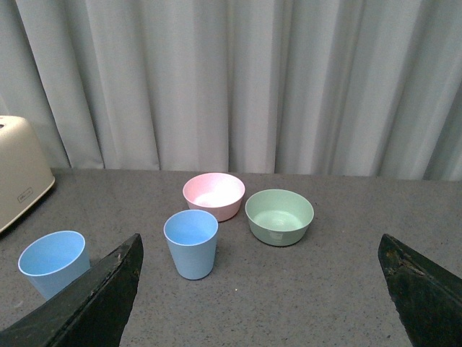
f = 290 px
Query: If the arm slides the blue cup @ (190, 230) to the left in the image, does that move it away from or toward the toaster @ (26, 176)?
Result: toward
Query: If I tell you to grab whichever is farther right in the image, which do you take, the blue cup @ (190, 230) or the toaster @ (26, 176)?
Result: the blue cup
